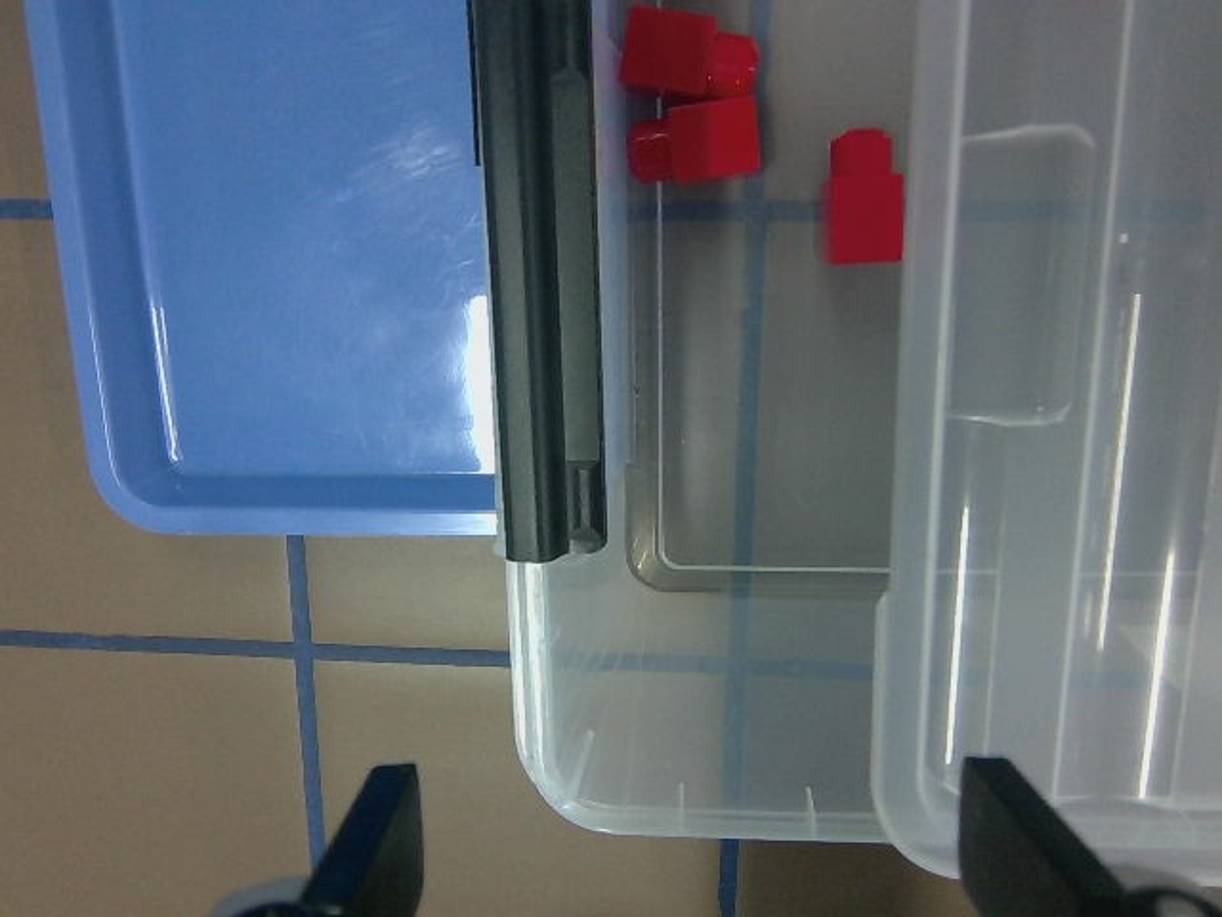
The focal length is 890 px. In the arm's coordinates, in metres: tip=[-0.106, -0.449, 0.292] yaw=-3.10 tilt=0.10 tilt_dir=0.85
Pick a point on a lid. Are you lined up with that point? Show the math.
Lid: pixel (270, 190)
Spot straight below the gripper: (682, 468)
Gap right in the image ~ -0.202 m
Gap up in the image ~ 0.143 m
Image right, in the arm's axes = (cos(yaw), sin(yaw)) = (cos(-3.10), sin(-3.10)) = (-0.999, -0.042)
Image up, in the arm's axes = (-sin(yaw), cos(yaw)) = (0.042, -0.999)
Move = gap right * image right + gap up * image up = -0.202 * (-0.999, -0.042) + 0.143 * (0.042, -0.999) = (0.208, -0.134) m
Target = tip + move = (-0.106, -0.449) + (0.208, -0.134) = (0.102, -0.583) m
Distance to move = sqrt(0.208**2 + (-0.134)**2) = 0.247 m
Lined up (within 0.02 m)? 0.247 >= 0.02, so no
